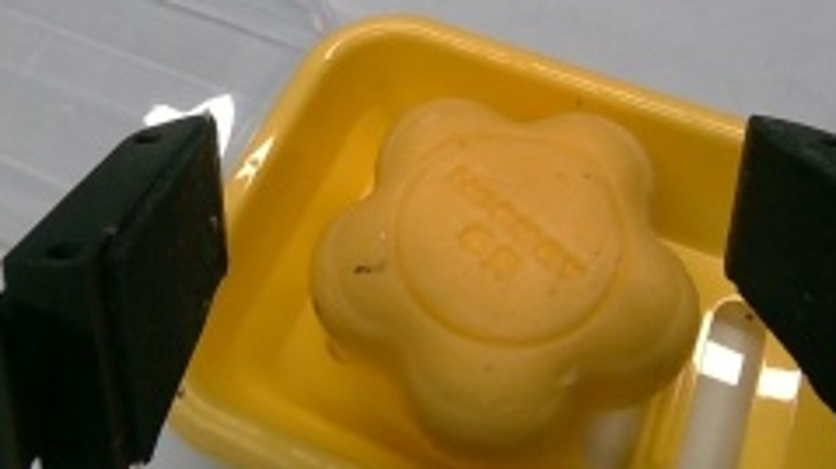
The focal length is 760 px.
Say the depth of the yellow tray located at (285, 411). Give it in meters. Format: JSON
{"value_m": 0.133}
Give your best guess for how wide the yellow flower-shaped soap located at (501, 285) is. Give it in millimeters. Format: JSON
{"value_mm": 55}
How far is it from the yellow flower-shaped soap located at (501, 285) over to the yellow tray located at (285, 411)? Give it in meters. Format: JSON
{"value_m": 0.046}
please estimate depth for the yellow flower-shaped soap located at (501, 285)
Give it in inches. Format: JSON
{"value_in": 4.7}
